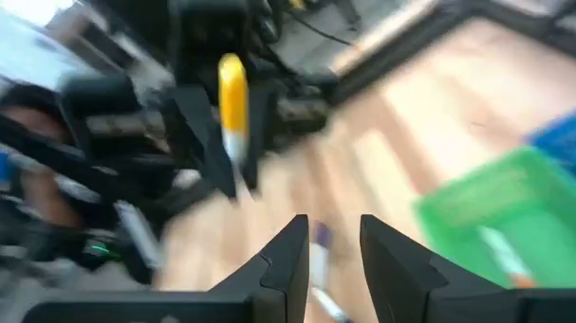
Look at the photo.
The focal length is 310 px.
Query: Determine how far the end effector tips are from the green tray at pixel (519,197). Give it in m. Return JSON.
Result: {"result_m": 0.262}
